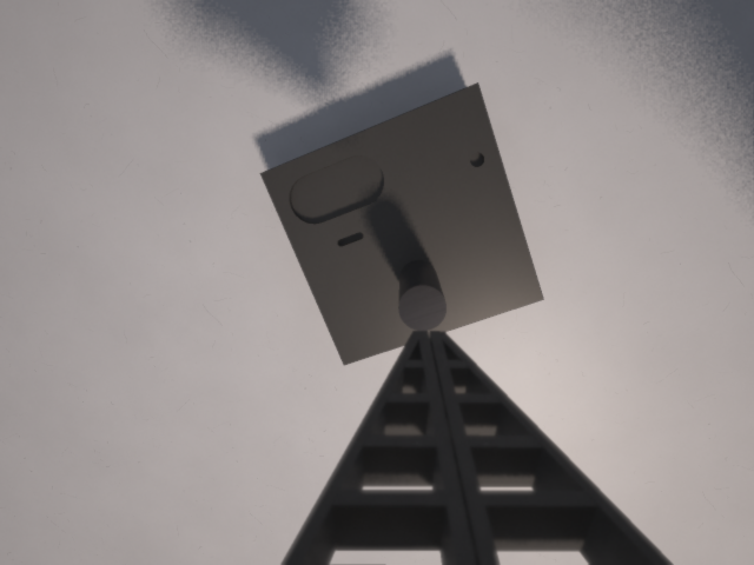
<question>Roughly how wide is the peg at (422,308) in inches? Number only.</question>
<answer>0.9</answer>
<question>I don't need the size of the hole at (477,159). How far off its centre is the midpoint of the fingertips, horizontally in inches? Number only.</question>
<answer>2.6</answer>
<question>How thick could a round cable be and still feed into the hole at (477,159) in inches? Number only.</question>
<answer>0.3</answer>
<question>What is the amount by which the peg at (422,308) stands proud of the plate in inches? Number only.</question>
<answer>2.1</answer>
